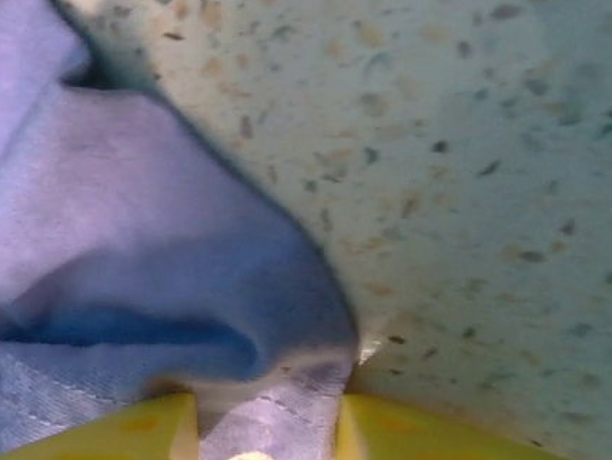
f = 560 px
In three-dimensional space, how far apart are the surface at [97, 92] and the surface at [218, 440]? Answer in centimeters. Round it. 6 centimeters.
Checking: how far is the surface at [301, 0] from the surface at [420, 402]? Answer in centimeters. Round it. 6 centimeters.
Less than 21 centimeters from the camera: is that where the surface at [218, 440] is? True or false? True.
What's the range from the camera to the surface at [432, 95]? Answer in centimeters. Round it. 7 centimeters.
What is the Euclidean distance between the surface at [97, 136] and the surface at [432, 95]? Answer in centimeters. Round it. 5 centimeters.
